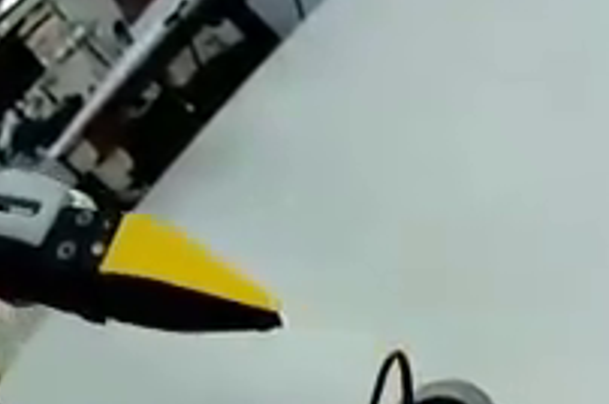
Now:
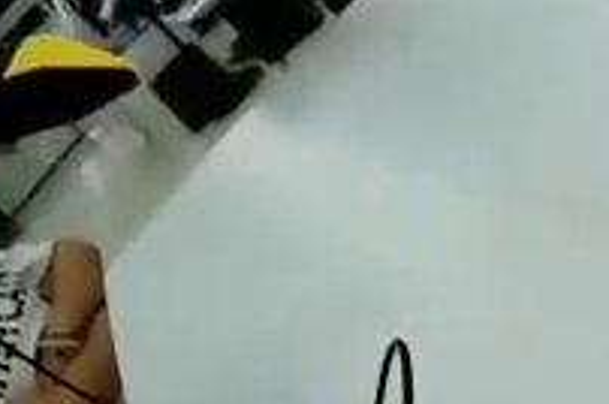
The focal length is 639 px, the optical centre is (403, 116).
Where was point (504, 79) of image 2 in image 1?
[294, 197]
